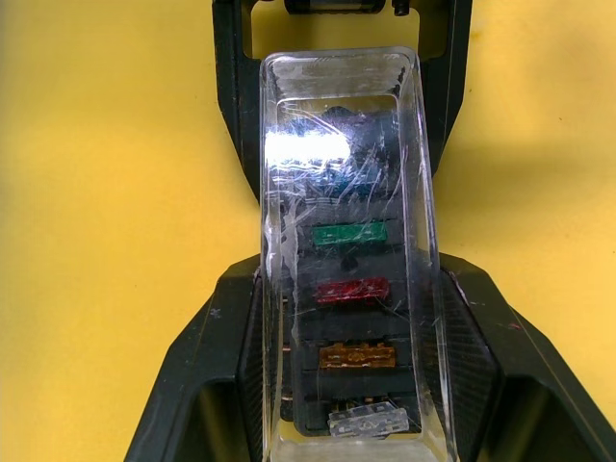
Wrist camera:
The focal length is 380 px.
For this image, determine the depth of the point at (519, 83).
14.4 centimetres or so.
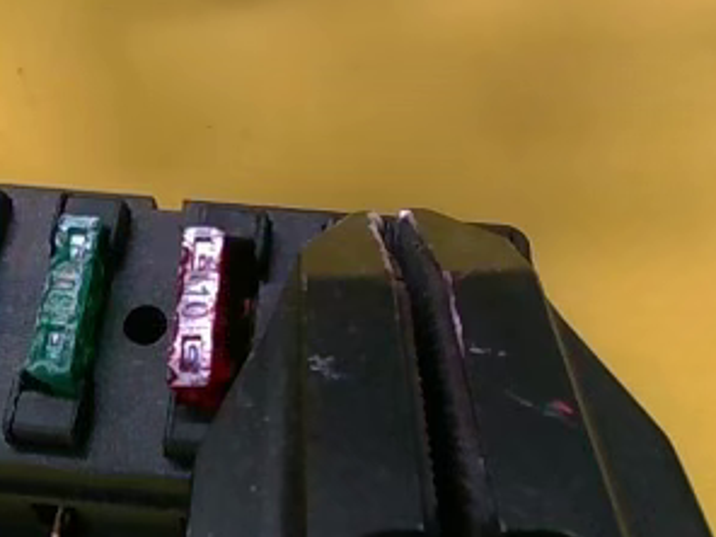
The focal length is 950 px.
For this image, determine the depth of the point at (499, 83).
15.6 centimetres or so.
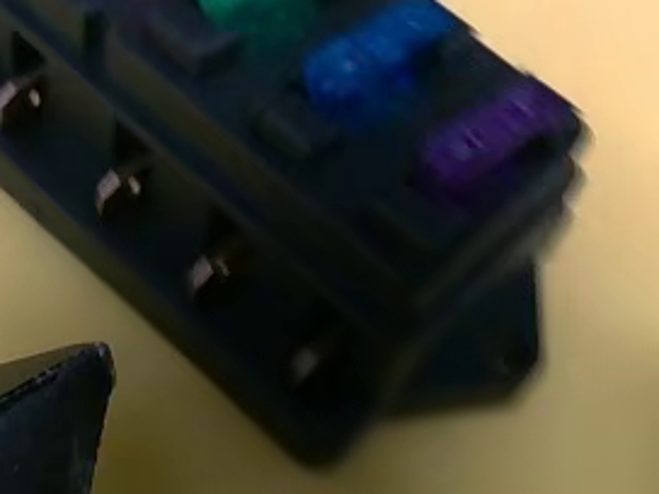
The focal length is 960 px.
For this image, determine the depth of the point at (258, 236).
10.9 centimetres or so.
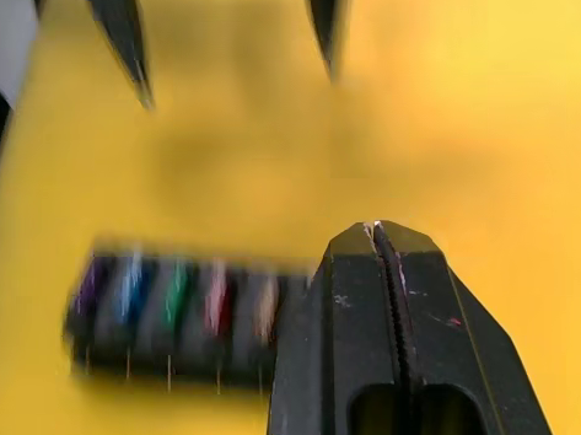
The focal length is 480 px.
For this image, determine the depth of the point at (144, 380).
18.9 centimetres or so.
